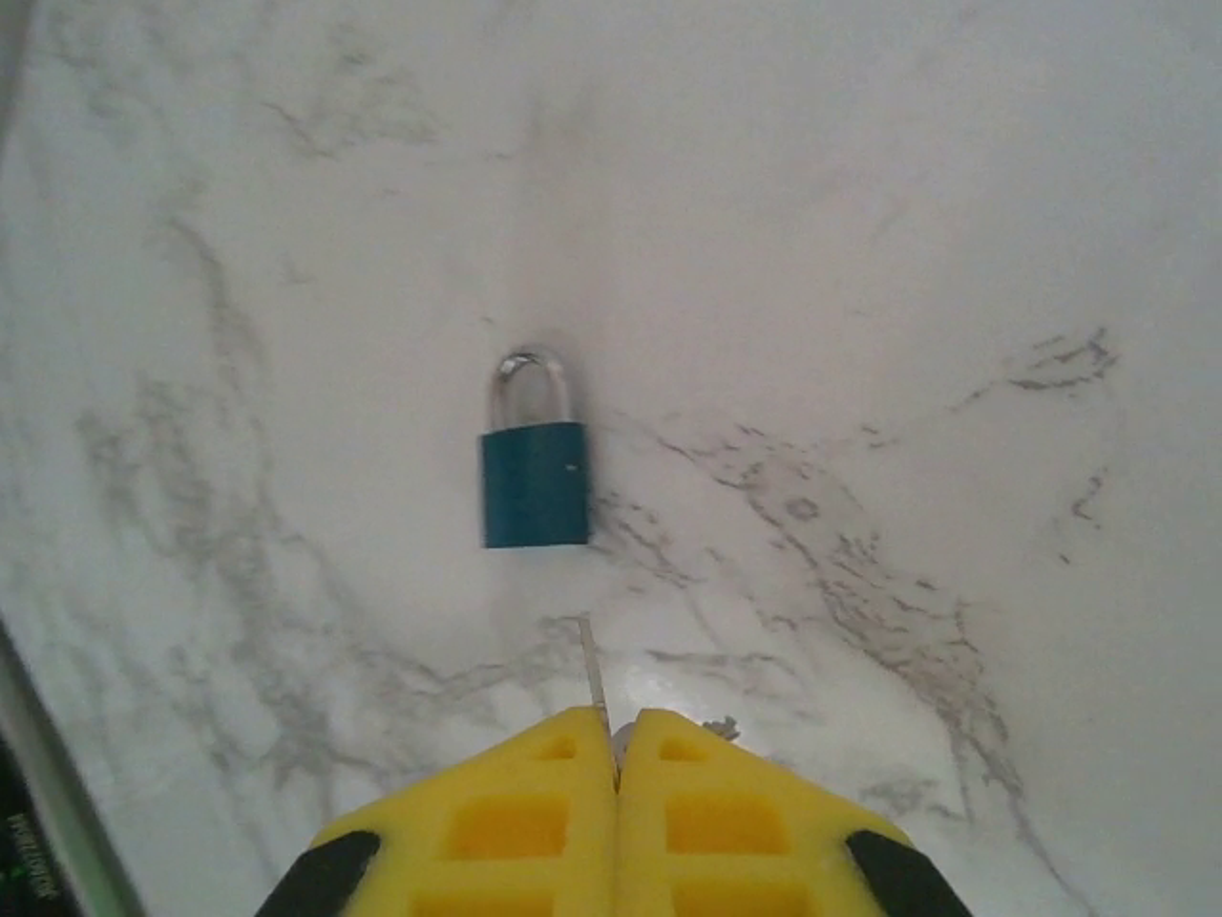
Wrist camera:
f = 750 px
Query: What length does the small teal steel-shackled padlock seen at (531, 467) have?
(1) 4.3 centimeters (2) 2.0 centimeters
Result: 1
Query: From the camera, how far is the small teal steel-shackled padlock seen at (531, 467)?
(1) 7.3 centimeters (2) 15.1 centimeters (3) 31.0 centimeters
Result: 2
